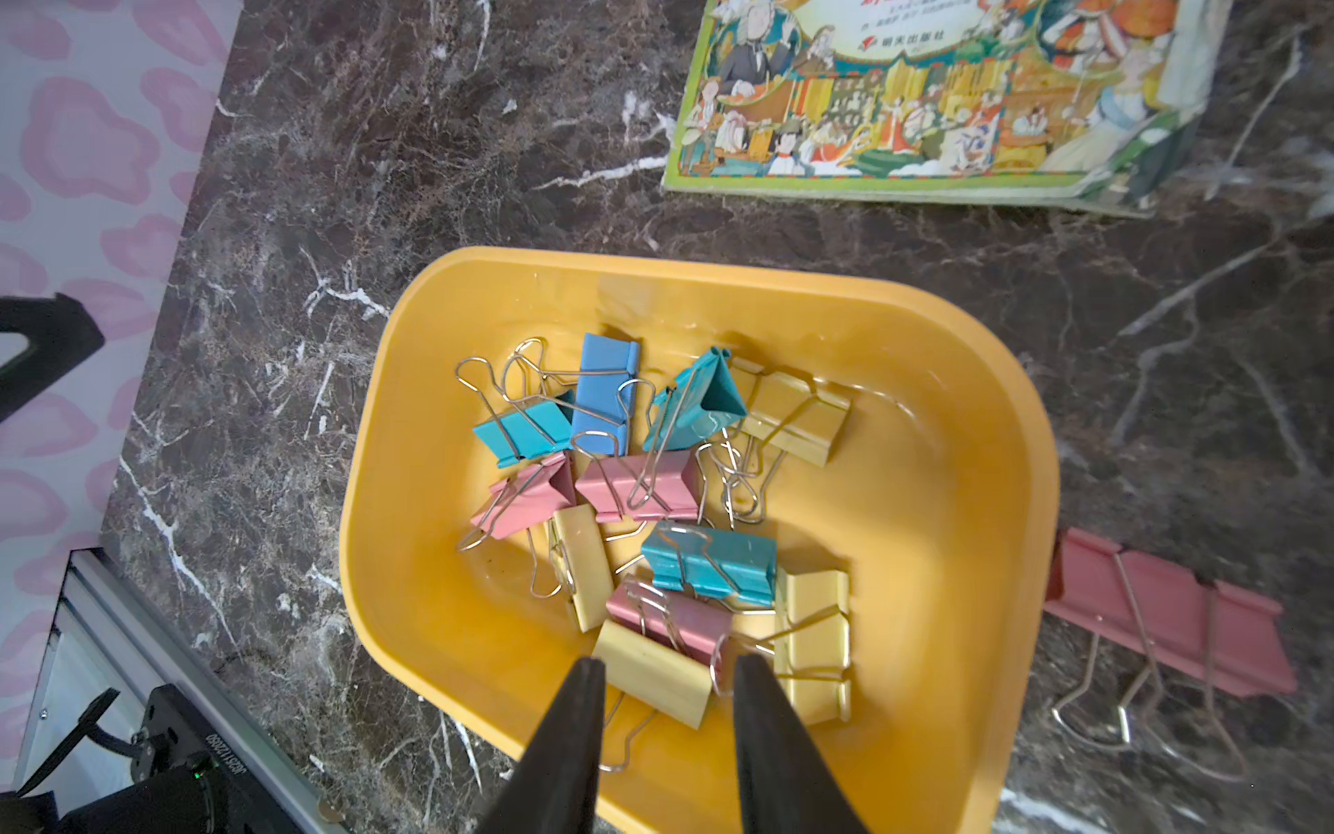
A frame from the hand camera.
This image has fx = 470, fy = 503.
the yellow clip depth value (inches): 7.2
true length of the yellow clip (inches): 2.0
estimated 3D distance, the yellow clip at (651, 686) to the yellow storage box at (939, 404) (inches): 5.7
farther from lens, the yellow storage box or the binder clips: binder clips
